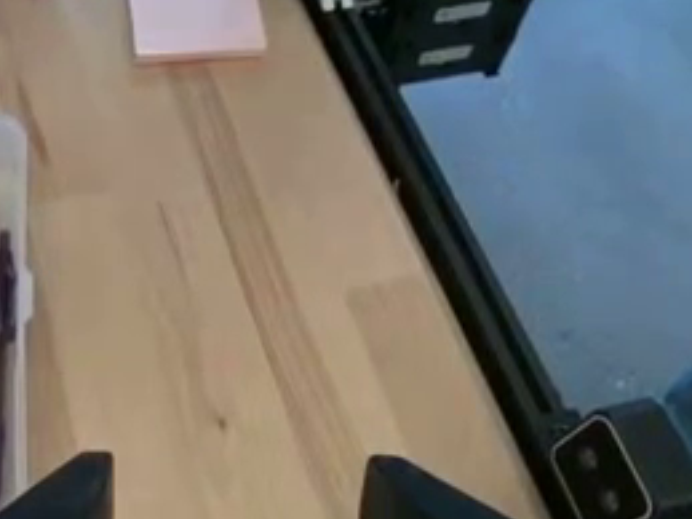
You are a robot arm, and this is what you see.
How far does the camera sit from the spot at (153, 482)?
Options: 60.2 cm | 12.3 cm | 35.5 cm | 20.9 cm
35.5 cm
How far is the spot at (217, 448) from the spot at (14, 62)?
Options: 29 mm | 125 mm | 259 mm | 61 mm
259 mm
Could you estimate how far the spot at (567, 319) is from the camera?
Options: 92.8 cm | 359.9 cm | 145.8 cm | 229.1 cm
145.8 cm
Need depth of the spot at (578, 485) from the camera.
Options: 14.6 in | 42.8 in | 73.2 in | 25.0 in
14.6 in
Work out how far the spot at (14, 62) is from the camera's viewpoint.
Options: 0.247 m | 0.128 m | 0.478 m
0.478 m
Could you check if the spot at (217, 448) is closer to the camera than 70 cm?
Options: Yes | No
Yes
